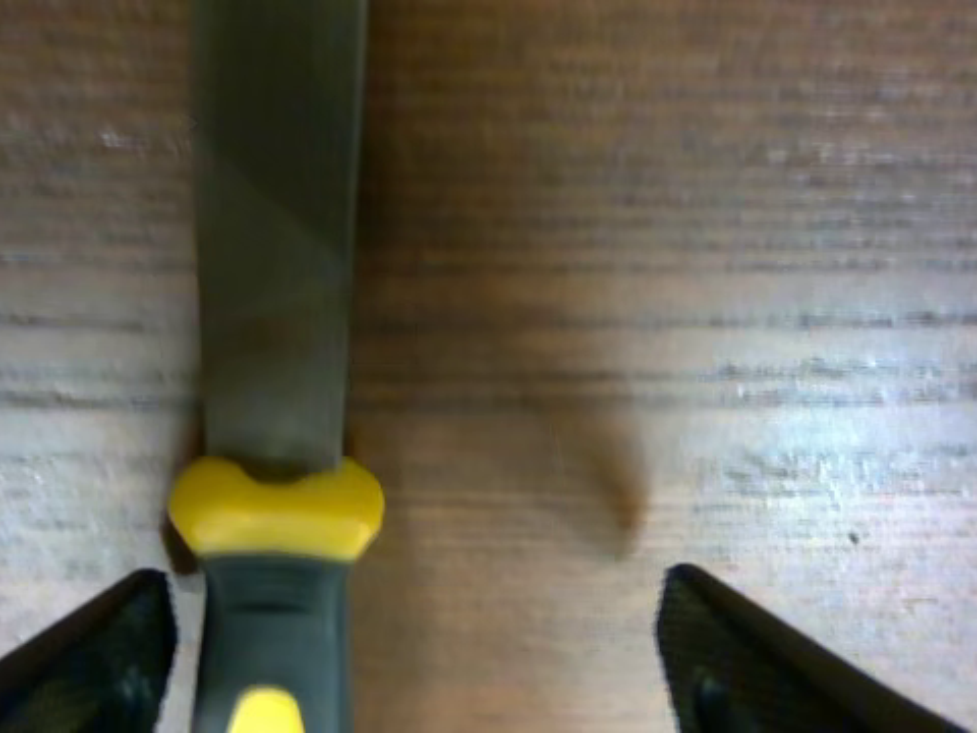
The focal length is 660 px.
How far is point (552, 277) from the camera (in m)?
0.079
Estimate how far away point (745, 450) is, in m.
0.092
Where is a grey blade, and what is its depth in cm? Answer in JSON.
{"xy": [277, 47], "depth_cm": 6.3}
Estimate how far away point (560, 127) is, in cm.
7.1
